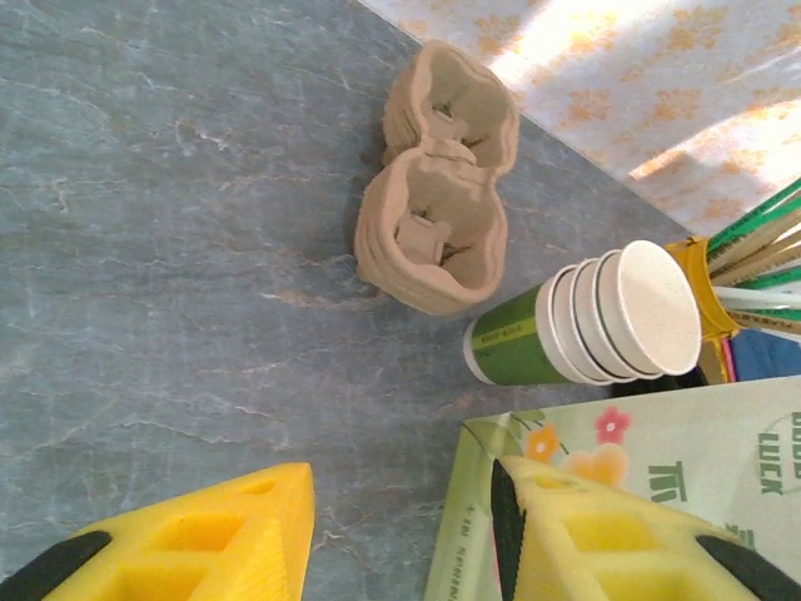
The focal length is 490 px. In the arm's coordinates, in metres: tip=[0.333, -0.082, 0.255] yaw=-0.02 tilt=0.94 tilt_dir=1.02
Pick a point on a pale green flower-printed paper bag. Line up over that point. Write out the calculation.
Pale green flower-printed paper bag: at (714, 451)
Going straight down, the gripper lands at: (170, 472)
Error right in the picture ≈ 0.191 m
Error up in the picture ≈ 0.008 m
Picture right, in the arm's axes = (cos(yaw), sin(yaw)) = (cos(-0.02), sin(-0.02)) = (1.000, -0.020)
Picture up, in the arm's axes = (-sin(yaw), cos(yaw)) = (0.020, 1.000)
Move = error right × picture right + error up × picture up = 0.191 × (1.000, -0.020) + 0.008 × (0.020, 1.000) = (0.191, 0.004) m
New position = tip + move = (0.333, -0.082) + (0.191, 0.004) = (0.524, -0.078) m
Distance to move = √(0.191² + 0.004²) = 0.191 m
Lined up already (within 0.02 m)? 0.191 ≥ 0.02, so no
